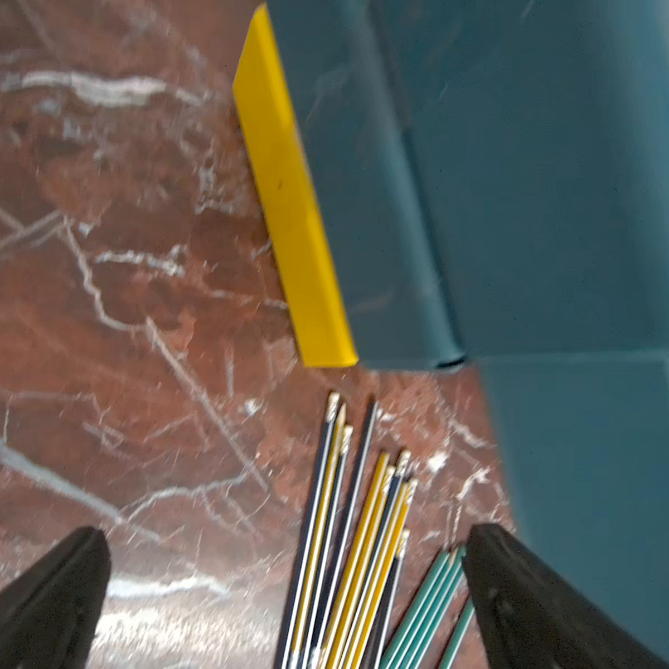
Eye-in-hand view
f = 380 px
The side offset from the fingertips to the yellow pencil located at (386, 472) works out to 0.081m to the right.
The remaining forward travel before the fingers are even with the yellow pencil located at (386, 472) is 0.159m.
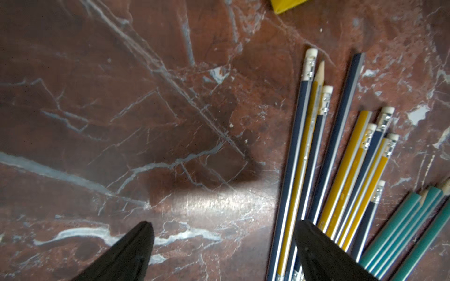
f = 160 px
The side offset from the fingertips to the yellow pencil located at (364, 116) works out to 0.109m to the right.
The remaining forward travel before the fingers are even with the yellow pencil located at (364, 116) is 0.054m.
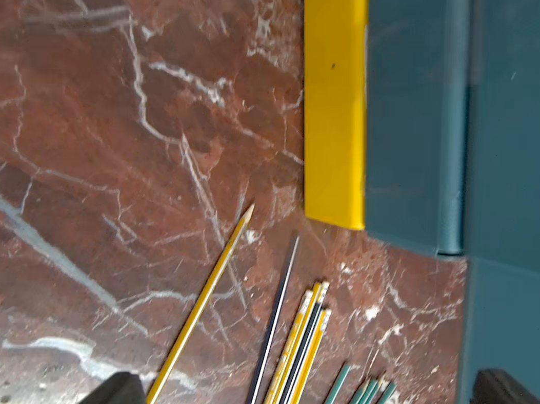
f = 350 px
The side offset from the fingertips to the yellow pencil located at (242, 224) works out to 0.051m to the left.
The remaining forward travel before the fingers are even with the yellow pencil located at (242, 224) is 0.171m.
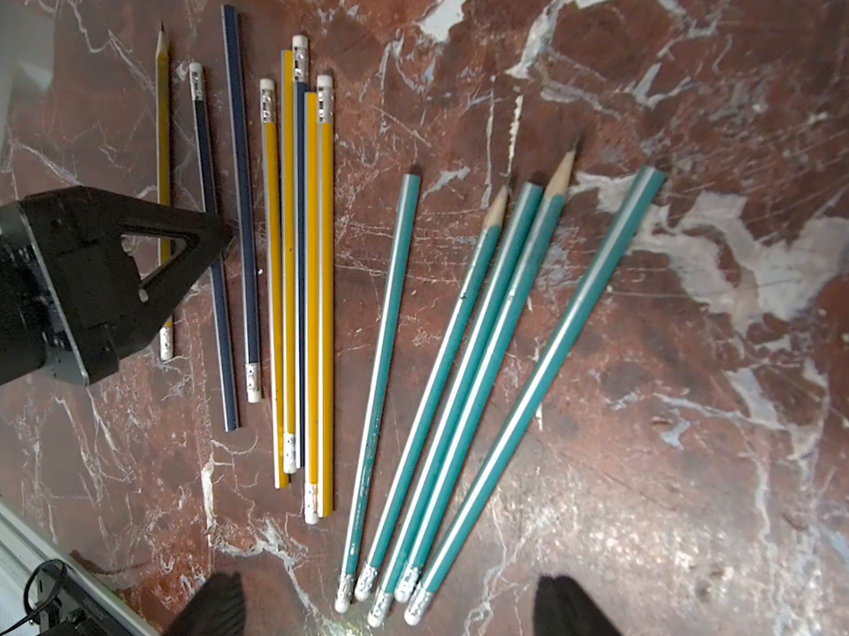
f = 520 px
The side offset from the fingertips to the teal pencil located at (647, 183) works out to 0.076m to the right.
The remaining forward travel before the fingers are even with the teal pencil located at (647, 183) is 0.090m.
